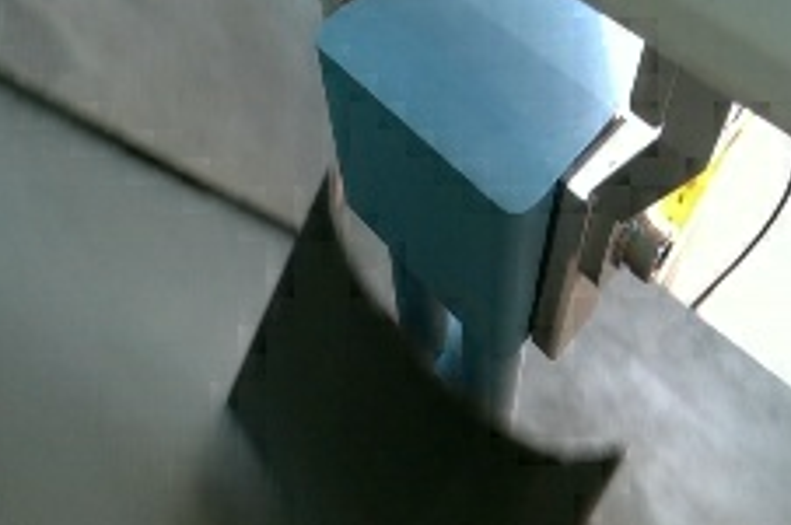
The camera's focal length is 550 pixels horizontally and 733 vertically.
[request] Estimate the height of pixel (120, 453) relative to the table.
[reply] Its height is 0.0in.
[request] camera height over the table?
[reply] It's 3.5in up.
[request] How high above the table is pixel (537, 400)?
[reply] It's 1.4in up.
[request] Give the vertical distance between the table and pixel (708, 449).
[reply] It's 3.2in up.
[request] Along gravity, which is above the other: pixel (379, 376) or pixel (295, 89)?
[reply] Pixel (295, 89) is higher.
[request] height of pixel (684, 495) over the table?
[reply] Its height is 2.1in.
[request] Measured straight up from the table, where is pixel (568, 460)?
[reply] It's 2.6in up.
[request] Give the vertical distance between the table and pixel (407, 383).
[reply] Its height is 1.9in.
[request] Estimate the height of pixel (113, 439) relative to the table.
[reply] It's 0.0in up.
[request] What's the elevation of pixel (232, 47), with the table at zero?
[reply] It's 3.0in up.
